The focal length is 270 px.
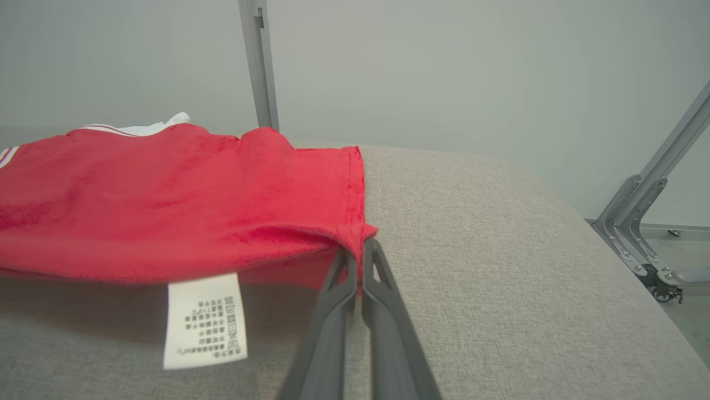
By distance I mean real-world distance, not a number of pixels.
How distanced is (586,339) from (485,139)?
58.7cm

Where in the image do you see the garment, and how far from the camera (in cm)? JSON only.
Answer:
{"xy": [167, 200], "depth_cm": 23.1}

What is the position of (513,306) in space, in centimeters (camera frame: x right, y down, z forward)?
(11.5, 6.1, 19.6)

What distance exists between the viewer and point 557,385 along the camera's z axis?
0.159 metres

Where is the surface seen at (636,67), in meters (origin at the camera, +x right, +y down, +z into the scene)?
(0.596, -0.327, 0.544)

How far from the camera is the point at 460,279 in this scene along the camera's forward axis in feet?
0.686

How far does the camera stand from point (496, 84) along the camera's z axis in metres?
0.591

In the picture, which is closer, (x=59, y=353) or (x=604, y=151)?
(x=59, y=353)

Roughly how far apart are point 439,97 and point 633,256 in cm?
67.4

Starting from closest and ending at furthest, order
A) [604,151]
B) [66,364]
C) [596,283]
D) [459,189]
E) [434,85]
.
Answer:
[66,364]
[596,283]
[459,189]
[434,85]
[604,151]

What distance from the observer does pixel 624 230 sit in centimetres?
77.3

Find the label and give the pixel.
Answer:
[204, 319]

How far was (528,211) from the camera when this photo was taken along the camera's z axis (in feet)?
0.976

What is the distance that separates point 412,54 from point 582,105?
0.407 meters

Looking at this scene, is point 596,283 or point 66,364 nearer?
point 66,364

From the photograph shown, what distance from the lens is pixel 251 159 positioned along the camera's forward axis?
0.292 metres

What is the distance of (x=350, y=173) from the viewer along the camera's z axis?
0.300 metres

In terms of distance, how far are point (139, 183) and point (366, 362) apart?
25.2cm

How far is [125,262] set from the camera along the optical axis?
11.5cm
